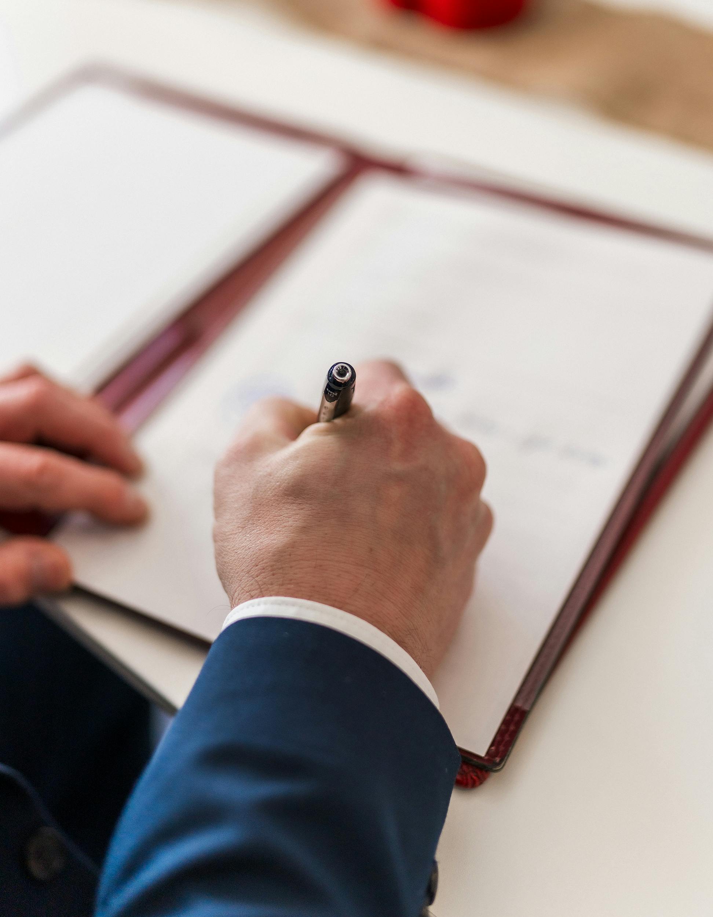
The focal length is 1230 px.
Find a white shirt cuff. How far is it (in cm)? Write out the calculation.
Position in the image: (336, 624)
Edge pixels: (243, 602), (437, 696)
Size in the image = √((437 - 243)² + (696 - 602)²) = 216 px
Real size ≈ 7.3 cm
Distance from the camera = focal length × real size / size in the image = 1230 × 7.3 / 216 = 41.6 cm
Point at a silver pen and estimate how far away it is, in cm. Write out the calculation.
Position in the image: (337, 391)
Edge pixels: (326, 422), (347, 363)
Size in the image = √((347 - 326)² + (422 - 363)²) = 63 px
Real size ≈ 2.3 cm
Distance from the camera = focal length × real size / size in the image = 1230 × 2.3 / 63 = 44.9 cm
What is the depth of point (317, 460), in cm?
45.9
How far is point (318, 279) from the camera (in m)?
0.65
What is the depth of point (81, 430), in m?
0.55
